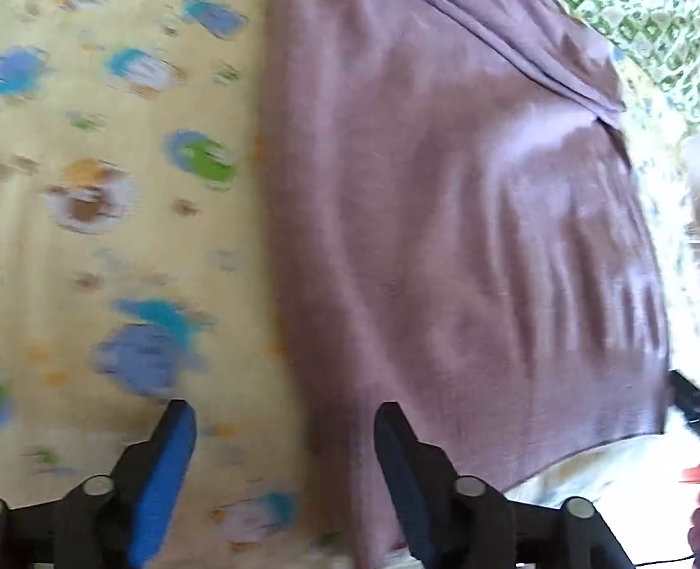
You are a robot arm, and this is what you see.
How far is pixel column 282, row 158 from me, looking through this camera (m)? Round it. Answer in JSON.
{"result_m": 0.18}
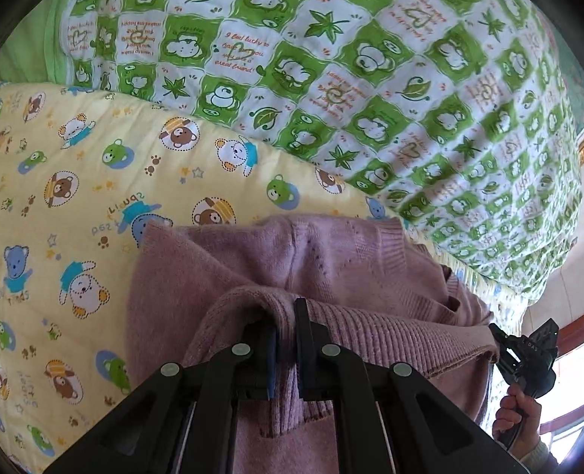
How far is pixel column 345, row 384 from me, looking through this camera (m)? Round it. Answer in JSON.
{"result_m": 0.06}
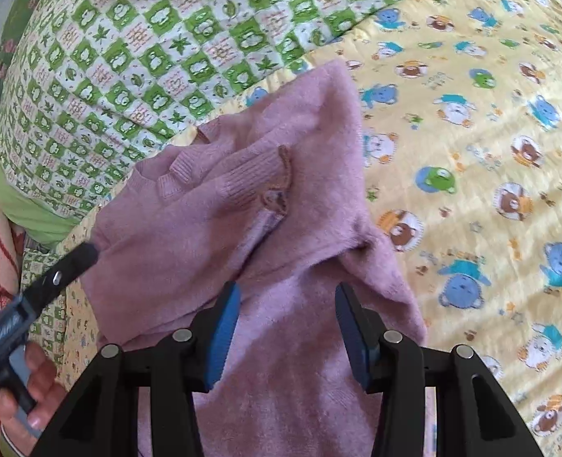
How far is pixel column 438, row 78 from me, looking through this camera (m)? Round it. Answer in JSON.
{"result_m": 0.16}
